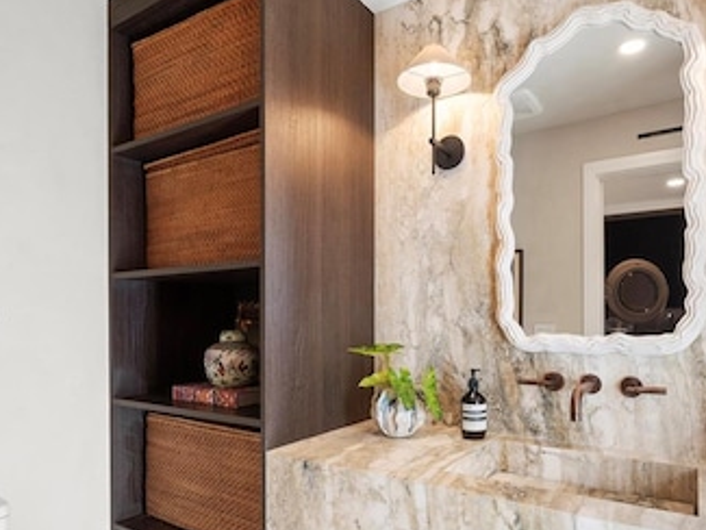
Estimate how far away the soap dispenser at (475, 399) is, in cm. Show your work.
Edges: (474, 368), (474, 440)
Physical size ≈ 21.3 cm
Apparent size = 440 - 368 = 72 px
Focal length ≈ 500 px
Distance = focal length × physical size / apparent size = 500 × 21.3 / 72 = 147.9 cm
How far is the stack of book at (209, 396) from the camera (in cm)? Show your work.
Edges: (170, 392), (259, 398)
Physical size ≈ 29.0 cm
Apparent size = √((259 - 170)² + (398 - 392)²) = 89 px
Distance = focal length × physical size / apparent size = 500 × 29.0 / 89 = 162.9 cm
